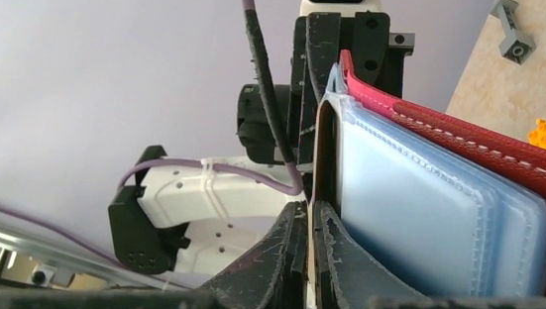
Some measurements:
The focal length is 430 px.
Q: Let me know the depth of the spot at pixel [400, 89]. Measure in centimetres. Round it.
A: 28 centimetres
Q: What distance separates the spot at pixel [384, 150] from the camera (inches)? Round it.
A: 4 inches
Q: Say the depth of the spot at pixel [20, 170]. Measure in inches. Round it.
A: 33 inches
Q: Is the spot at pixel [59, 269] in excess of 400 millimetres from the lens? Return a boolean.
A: True
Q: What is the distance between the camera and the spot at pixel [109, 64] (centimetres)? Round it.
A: 80 centimetres
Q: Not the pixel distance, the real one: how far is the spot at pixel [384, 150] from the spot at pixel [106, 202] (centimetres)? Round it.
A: 83 centimetres
